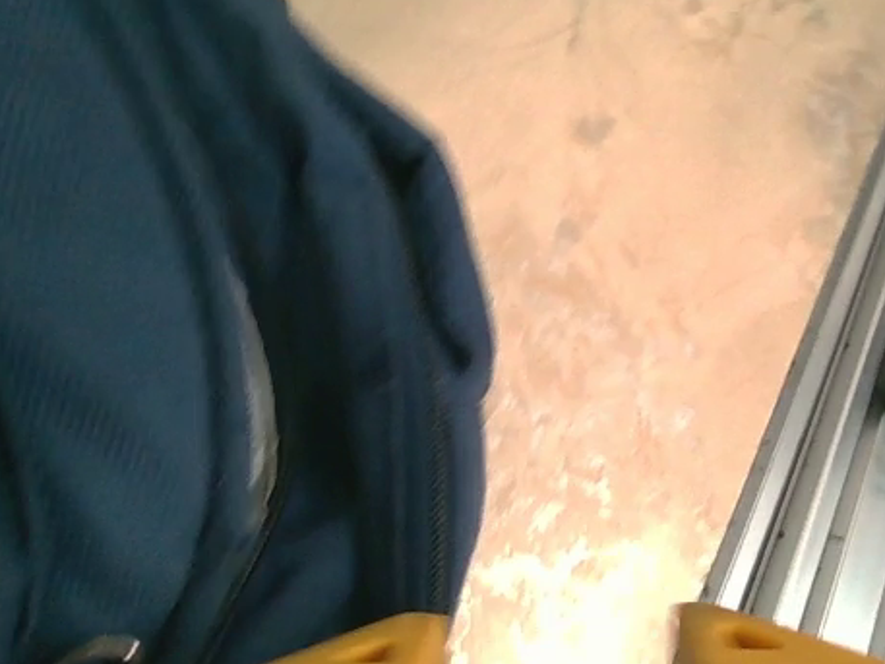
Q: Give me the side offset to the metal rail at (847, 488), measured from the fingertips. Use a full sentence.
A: With respect to the gripper tips, the lateral displacement of the metal rail at (847, 488) is 117 millimetres to the right.
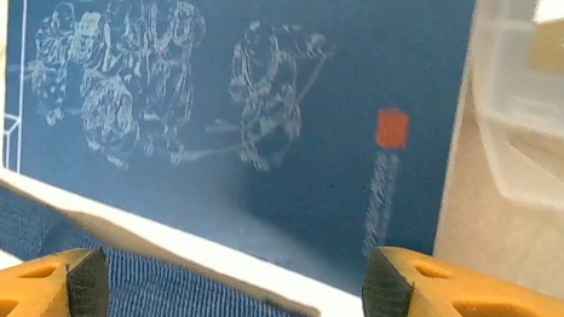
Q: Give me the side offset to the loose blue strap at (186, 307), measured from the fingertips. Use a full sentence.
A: With respect to the gripper tips, the lateral displacement of the loose blue strap at (186, 307) is 13 millimetres to the left.
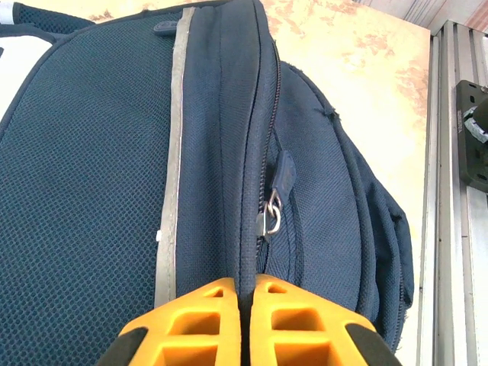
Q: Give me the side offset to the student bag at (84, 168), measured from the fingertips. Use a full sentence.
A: With respect to the gripper tips, the lateral displacement of the student bag at (84, 168) is 78 millimetres to the left.
